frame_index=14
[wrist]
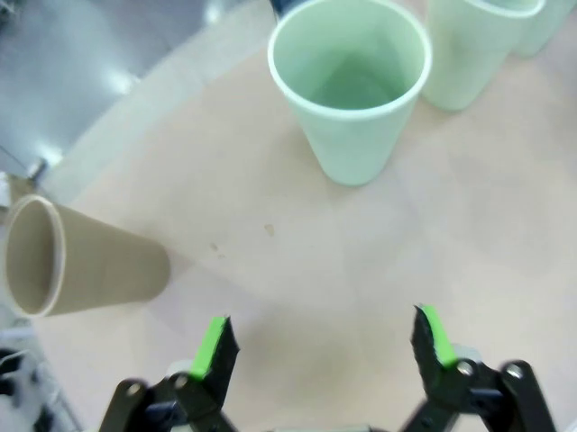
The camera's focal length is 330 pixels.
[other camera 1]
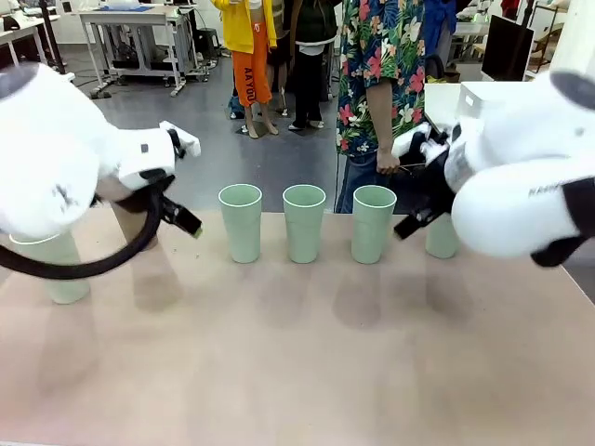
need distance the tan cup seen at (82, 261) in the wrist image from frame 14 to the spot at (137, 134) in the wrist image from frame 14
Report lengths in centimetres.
147.7

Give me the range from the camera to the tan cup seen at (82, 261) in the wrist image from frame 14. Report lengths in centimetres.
18.9

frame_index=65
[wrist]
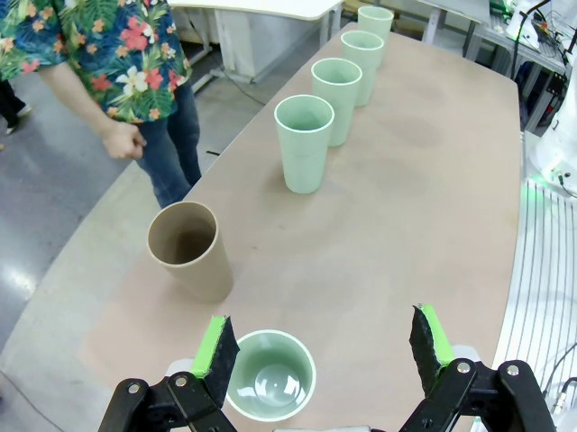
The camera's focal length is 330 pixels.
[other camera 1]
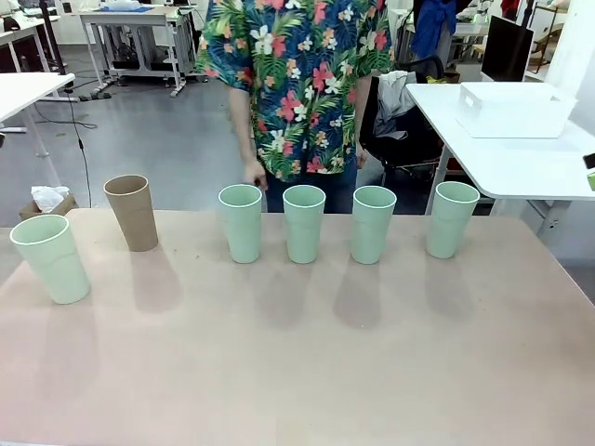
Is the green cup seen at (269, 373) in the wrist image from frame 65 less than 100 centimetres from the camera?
Yep.

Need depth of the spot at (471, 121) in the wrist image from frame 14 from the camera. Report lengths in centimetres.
29.3

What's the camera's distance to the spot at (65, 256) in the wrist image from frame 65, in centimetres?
151.6

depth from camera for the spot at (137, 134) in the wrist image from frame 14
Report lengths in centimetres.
145.2

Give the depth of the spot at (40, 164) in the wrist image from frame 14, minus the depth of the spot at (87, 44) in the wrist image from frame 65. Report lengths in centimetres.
100.3

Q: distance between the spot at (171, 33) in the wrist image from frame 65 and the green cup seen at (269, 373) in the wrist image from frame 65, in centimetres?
83.9

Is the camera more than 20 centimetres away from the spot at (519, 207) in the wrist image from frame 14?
Yep.

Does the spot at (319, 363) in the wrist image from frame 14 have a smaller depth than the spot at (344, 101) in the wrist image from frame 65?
Yep.

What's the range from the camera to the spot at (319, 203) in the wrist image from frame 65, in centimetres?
57.1

